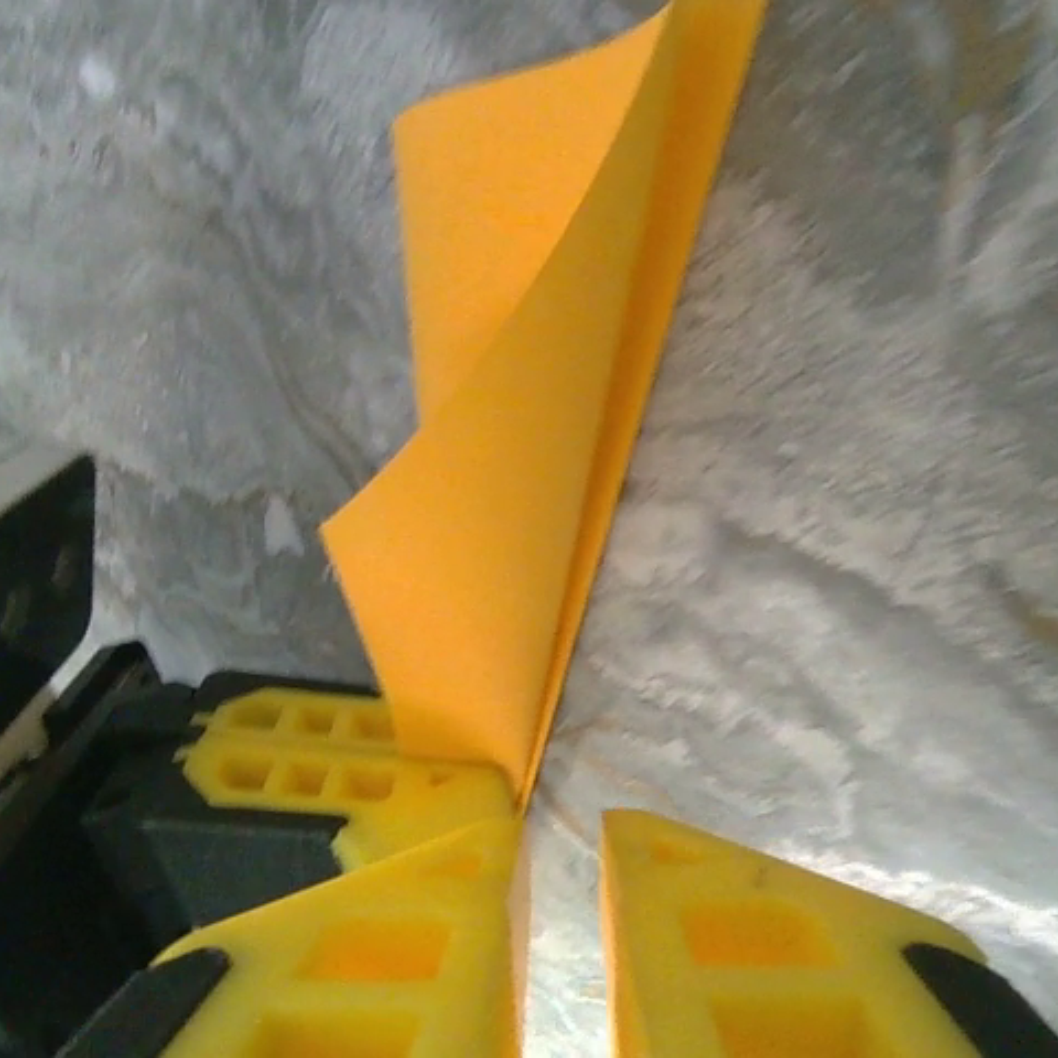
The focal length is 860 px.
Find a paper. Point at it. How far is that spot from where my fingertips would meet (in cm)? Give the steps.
Where the fingertips would meet: at (566, 855), depth: about 9.3 cm
Paper: at (549, 181), depth: about 15.4 cm
Ahead = object depth - fingertip depth = 15.4 - 9.3 = 6.1 cm
Right of the fingertips: about -0.2 cm
Down from the fingertips: about -9.8 cm
Distance = sqrt(ahead^2 + right^2 + down^2) = sqrt(6.1^2 + (-0.2)^2 + (-9.8)^2) = 11.5 cm
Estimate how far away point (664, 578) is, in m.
0.150
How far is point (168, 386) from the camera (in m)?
0.285
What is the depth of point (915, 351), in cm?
11.5
